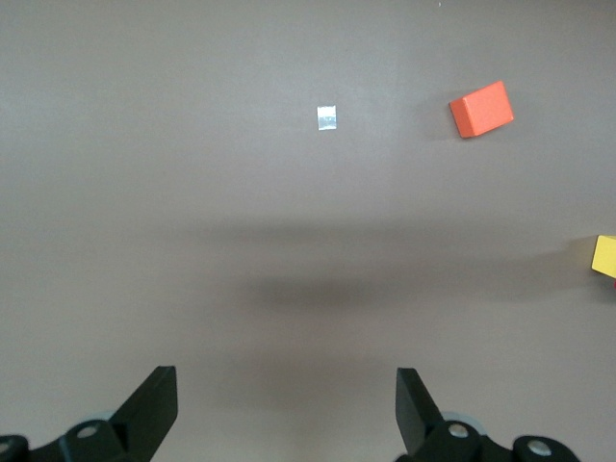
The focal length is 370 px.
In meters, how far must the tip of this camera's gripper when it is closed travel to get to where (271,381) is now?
0.450

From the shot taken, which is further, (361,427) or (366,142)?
(361,427)

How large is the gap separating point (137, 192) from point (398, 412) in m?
0.485

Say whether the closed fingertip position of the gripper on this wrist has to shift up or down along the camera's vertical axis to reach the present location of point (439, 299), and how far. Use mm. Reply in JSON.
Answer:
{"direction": "down", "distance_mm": 32}

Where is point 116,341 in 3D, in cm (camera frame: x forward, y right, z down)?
(57.1, -29.9, 16.4)

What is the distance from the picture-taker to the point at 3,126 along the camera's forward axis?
50.5 cm

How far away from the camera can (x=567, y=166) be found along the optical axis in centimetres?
49.7

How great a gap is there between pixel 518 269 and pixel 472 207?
0.115 meters

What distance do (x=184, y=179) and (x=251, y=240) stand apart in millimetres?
125

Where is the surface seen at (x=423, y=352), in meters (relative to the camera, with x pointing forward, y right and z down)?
(0.562, 0.169, 0.178)

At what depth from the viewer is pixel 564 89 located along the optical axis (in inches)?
18.76

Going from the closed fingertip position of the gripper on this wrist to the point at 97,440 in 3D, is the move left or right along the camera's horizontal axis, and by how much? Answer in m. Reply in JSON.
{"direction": "left", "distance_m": 0.047}

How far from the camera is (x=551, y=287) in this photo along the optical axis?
0.535 meters

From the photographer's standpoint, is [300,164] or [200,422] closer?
[300,164]

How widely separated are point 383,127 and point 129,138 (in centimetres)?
34.3

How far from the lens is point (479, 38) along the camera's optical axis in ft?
1.528

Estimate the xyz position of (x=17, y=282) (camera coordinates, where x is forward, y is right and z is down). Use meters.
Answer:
(0.554, -0.440, 0.071)

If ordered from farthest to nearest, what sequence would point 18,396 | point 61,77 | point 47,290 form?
point 18,396
point 47,290
point 61,77

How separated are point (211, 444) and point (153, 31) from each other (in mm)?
621

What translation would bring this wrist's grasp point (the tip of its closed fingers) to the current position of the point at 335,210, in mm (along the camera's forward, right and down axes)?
(354, 44, -97)

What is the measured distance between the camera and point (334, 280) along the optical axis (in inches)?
21.28

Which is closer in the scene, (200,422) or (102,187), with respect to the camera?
(102,187)

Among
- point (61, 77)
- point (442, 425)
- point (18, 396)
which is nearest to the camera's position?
point (442, 425)

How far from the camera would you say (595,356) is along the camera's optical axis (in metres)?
0.557

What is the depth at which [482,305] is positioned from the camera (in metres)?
0.544

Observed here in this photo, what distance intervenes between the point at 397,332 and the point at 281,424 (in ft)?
0.790

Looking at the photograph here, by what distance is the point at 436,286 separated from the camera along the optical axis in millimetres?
539
